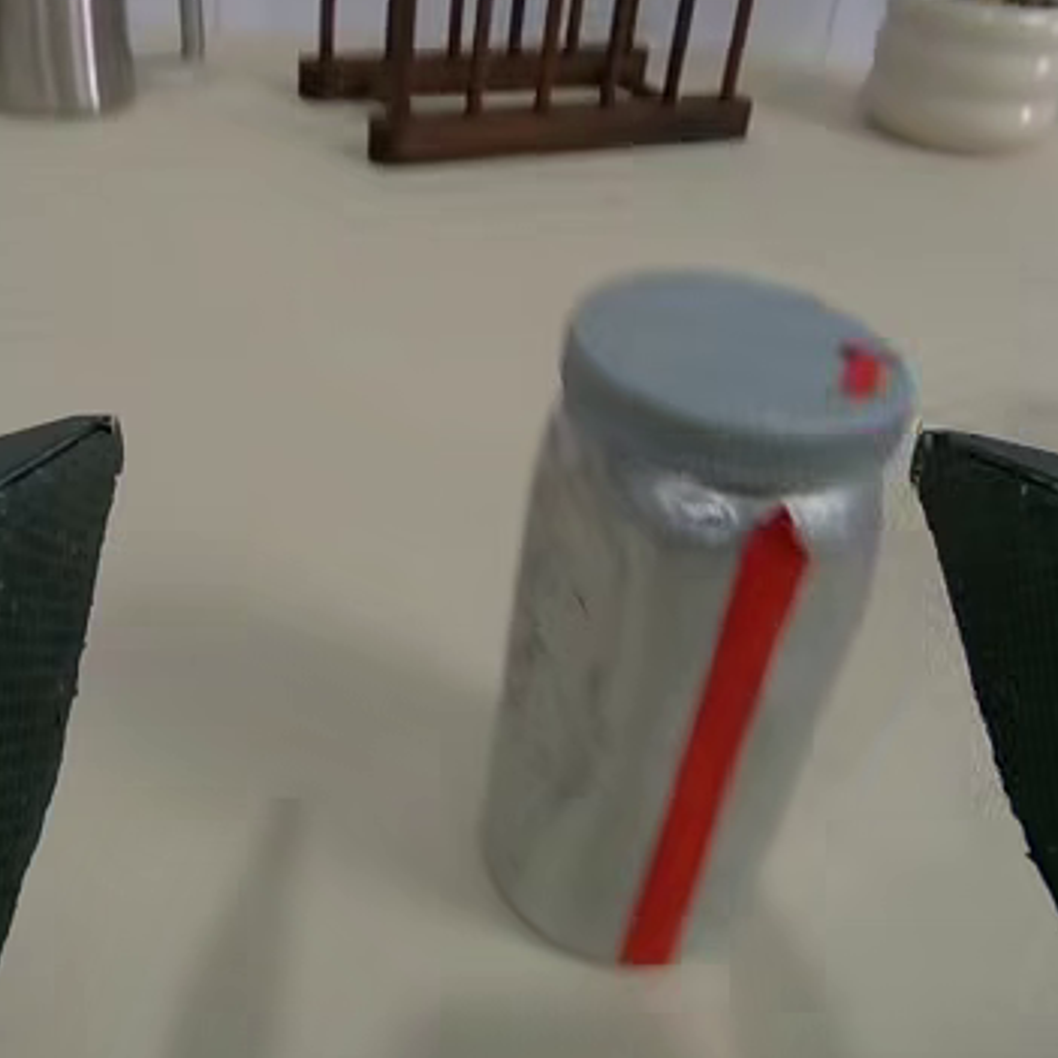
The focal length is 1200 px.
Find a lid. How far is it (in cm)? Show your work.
Pixel: (733, 363)
Endpoints: (568, 339), (905, 423)
Size in pixels = √((905 − 568)² + (423 − 339)²) = 347 px
Actual size ≈ 4.3 cm
Distance = focal length × actual size / size in pixels = 1200 × 4.3 / 347 = 14.9 cm
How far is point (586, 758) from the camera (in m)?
0.173
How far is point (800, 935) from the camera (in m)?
0.187
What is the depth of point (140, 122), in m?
0.504
